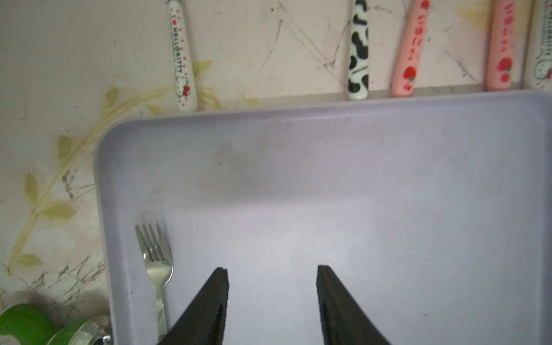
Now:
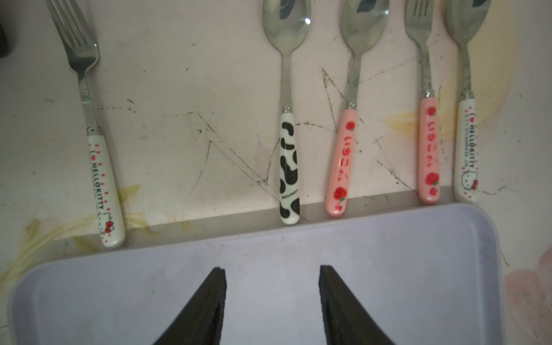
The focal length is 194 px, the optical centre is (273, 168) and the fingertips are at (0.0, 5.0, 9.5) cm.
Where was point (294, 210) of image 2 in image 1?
[364, 84]
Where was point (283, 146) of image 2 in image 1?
[356, 22]
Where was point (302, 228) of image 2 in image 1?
[370, 104]
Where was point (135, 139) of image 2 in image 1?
[210, 14]
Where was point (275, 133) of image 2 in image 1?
[345, 16]
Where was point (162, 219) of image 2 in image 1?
[231, 95]
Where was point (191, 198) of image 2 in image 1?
[259, 77]
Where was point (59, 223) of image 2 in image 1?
[136, 93]
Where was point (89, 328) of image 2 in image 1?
[160, 192]
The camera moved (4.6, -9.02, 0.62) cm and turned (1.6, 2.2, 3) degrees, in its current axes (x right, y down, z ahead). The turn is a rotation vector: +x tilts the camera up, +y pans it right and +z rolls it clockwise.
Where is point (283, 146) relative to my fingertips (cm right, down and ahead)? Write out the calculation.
Same point in image 1: (356, 22)
Lens distortion: small
Without the rotation = (356, 22) rotated by (-1.6, -2.2, -3) degrees = (338, 29)
Parallax in y = 29 − 146 = -117 px
Pixels from centre = 29 − 168 = -139 px
Depth = (focal length × move down − pixels from centre × move ahead) ÷ parallax = (194 × (-9.02) − (-139) × 0.62) ÷ (-117) = (-1749.88 − (-86.18)) ÷ (-117) = -1663.7 ÷ (-117) = 14.2 cm
Right of the camera = (x − centre x) × depth ÷ focal length = (283 − 273) × 14.2 ÷ 194 = 0.7 cm
Down from the camera = (y − centre y) × depth ÷ focal length = (146 − 168) × 14.2 ÷ 194 = -1.6 cm
Offset = (right, down, depth) − fingertips = (0.7, -1.6, 14.2) − (0.0, 5.0, 9.5) = (0.7, -6.6, 4.7) cm
Would closing now pinch that exact spot? no
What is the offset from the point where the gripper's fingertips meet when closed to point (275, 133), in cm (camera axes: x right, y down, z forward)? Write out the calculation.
Same point in image 1: (345, 16)
Lens distortion: small
Without the rotation = (345, 16) rotated by (-1.6, -2.2, -3) degrees = (328, 23)
Parallax in y = 23 − 133 = -110 px
Pixels from centre = 23 − 168 = -145 px
Depth = (focal length × move down − pixels from centre × move ahead) ÷ parallax = (194 × (-9.02) − (-145) × 0.62) ÷ (-110) = (-1749.88 − (-89.9)) ÷ (-110) = -1659.98 ÷ (-110) = 15.1 cm
Right of the camera = (x − centre x) × depth ÷ focal length = (275 − 273) × 15.1 ÷ 194 = 0.2 cm
Down from the camera = (y − centre y) × depth ÷ focal length = (133 − 168) × 15.1 ÷ 194 = -2.7 cm
Offset = (right, down, depth) − fingertips = (0.2, -2.7, 15.1) − (0.0, 5.0, 9.5) = (0.2, -7.7, 5.6) cm
Would closing now pinch that exact spot? no
